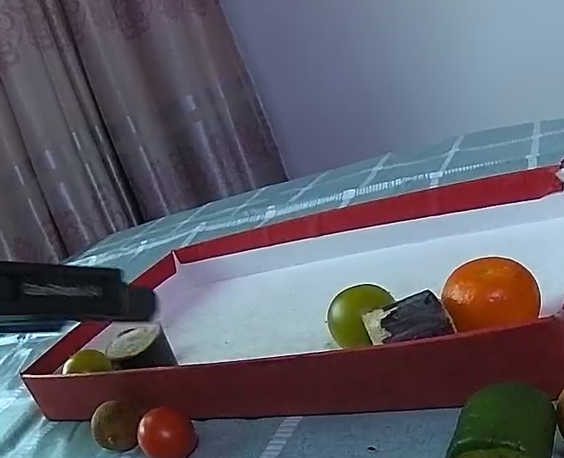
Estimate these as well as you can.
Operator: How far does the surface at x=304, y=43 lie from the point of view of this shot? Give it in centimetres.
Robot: 139.6 centimetres, roughly.
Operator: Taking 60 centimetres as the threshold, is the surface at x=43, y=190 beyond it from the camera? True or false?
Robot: true
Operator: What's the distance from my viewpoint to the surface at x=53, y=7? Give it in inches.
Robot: Estimated at 45.7 inches.
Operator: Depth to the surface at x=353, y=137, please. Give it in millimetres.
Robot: I'd estimate 1419 millimetres.
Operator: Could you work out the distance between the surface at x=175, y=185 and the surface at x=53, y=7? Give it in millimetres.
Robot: About 468 millimetres apart.
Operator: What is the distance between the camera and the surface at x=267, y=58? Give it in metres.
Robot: Estimated at 1.475 metres.
